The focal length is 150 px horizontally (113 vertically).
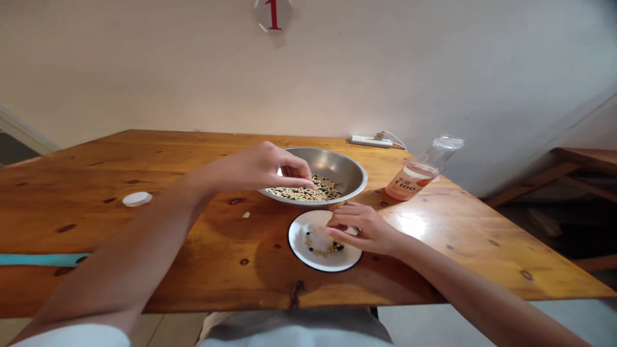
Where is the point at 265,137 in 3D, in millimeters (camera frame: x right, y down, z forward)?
(-157, -206, 639)

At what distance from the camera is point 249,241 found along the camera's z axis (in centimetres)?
25.1

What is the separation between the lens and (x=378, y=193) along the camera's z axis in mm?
386

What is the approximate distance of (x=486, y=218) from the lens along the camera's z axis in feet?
1.107

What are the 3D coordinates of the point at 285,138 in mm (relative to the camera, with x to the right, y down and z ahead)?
(-73, -209, 665)

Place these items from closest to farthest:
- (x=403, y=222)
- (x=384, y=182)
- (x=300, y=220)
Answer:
(x=300, y=220) < (x=403, y=222) < (x=384, y=182)

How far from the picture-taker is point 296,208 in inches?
12.47

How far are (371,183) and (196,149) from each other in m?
0.573

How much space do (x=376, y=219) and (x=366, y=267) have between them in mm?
112

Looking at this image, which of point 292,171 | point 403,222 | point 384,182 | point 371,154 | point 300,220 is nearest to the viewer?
point 292,171

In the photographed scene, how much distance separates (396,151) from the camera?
24.13 inches

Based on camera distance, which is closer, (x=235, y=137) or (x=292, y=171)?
(x=292, y=171)

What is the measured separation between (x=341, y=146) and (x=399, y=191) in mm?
343

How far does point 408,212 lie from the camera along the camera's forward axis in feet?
1.090

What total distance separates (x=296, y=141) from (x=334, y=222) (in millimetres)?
531

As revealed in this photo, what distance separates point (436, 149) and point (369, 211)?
0.210 metres

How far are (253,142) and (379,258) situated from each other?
56.5 centimetres

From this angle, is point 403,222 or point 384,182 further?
point 384,182

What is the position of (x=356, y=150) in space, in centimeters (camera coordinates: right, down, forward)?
(21.8, -12.5, 60.6)

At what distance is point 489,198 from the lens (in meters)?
1.130

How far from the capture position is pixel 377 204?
349 millimetres

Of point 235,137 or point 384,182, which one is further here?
point 235,137

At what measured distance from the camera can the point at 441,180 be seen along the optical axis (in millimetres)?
456
